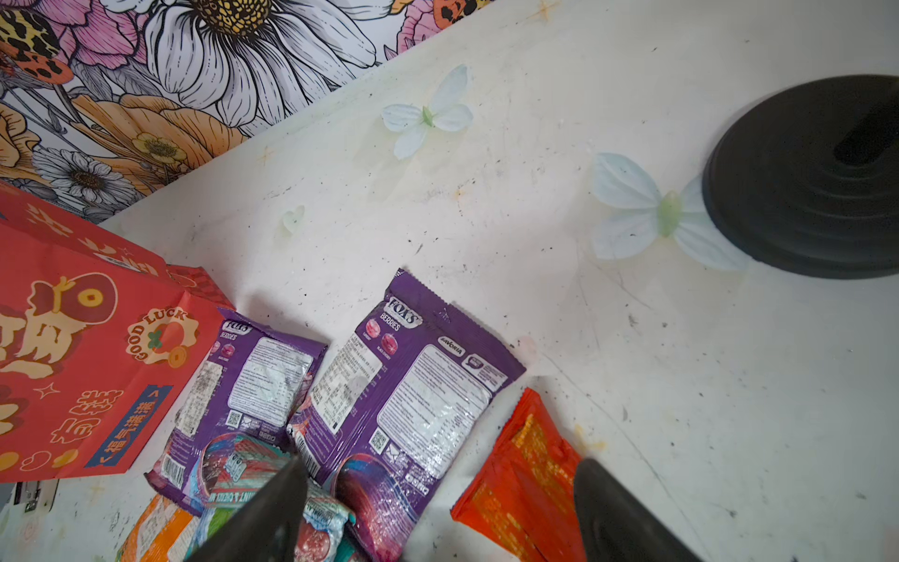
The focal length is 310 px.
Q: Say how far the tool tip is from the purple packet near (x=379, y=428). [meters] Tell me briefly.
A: The gap from the gripper tips to the purple packet near (x=379, y=428) is around 0.132 meters.
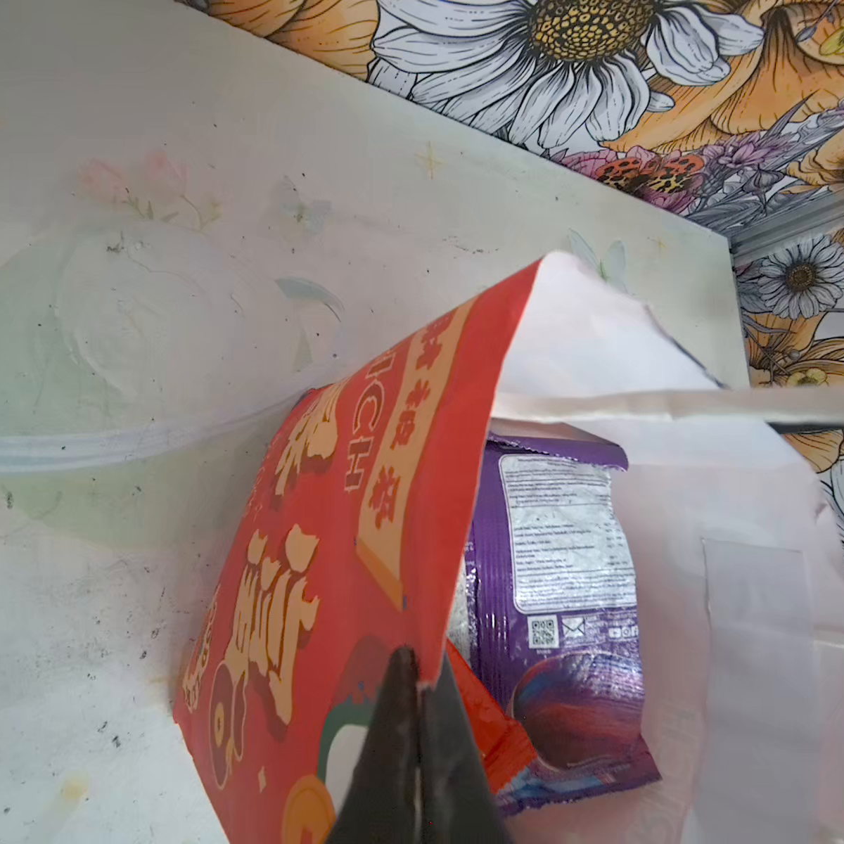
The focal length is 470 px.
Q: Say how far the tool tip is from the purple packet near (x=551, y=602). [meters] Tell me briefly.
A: The gap from the gripper tips to the purple packet near (x=551, y=602) is around 0.111 meters.
